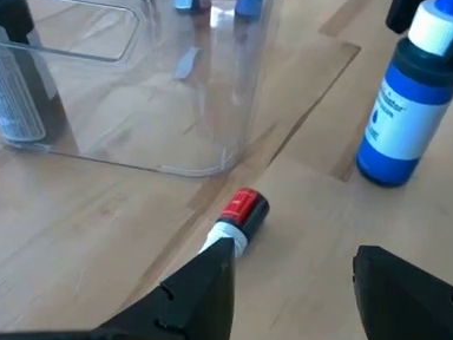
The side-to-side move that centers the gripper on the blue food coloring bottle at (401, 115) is 5.7 cm right.
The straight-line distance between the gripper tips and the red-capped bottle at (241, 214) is 7.2 cm.
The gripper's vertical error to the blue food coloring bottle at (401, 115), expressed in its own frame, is 2.6 cm up.
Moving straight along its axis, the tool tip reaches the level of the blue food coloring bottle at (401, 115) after 9.2 cm.
